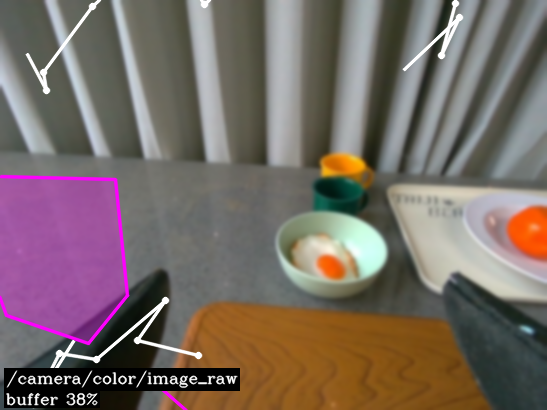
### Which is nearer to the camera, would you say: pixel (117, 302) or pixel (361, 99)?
pixel (117, 302)

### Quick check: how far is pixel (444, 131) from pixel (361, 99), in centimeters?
17.6

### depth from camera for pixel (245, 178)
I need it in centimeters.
67.2

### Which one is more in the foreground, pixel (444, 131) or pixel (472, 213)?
pixel (472, 213)

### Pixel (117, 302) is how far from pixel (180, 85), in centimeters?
65.8

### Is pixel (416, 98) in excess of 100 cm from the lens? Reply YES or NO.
NO

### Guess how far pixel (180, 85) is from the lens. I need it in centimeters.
66.7

